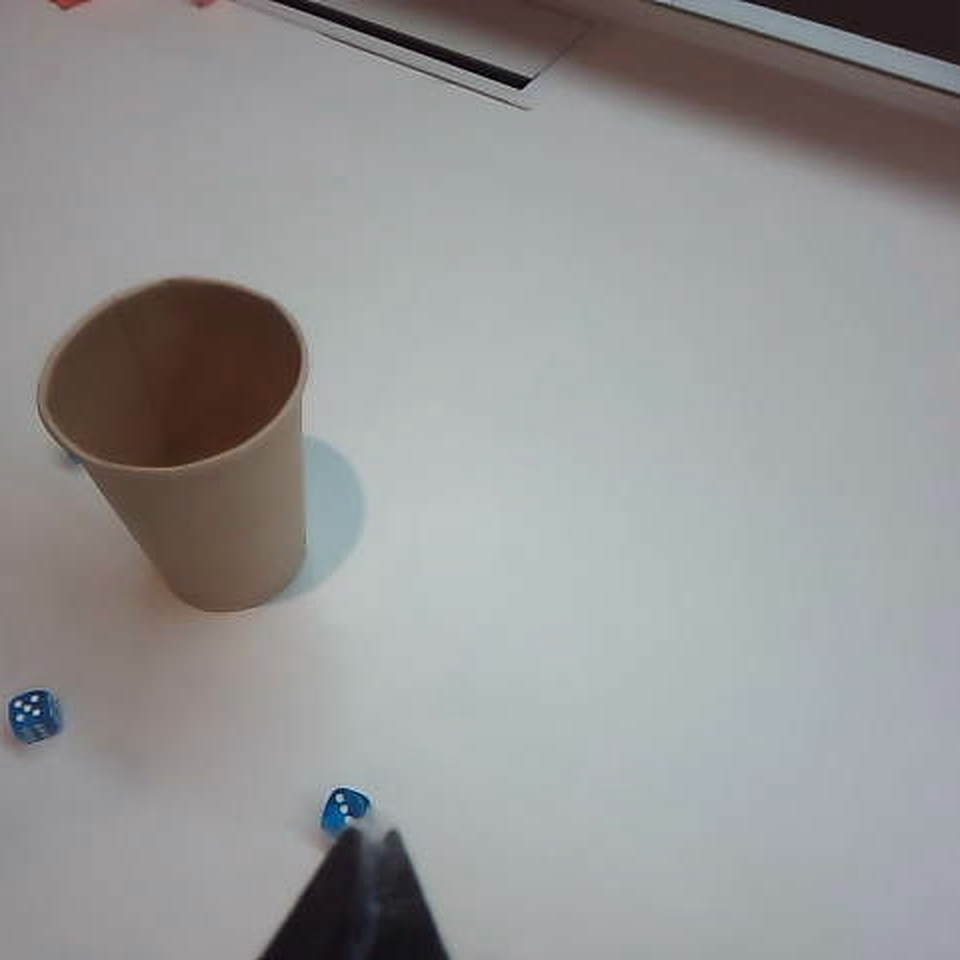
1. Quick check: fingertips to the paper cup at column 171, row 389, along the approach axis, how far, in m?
Approximately 0.21 meters.
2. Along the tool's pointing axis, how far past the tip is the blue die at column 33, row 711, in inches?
5 inches forward.
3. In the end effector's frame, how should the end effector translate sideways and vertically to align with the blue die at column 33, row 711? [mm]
Shift 124 millimeters left and 127 millimeters down.
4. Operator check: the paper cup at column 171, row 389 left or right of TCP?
Hmm, left.
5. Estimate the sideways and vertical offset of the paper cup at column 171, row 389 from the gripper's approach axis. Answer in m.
You'd move 0.09 meters left and 0.05 meters down.
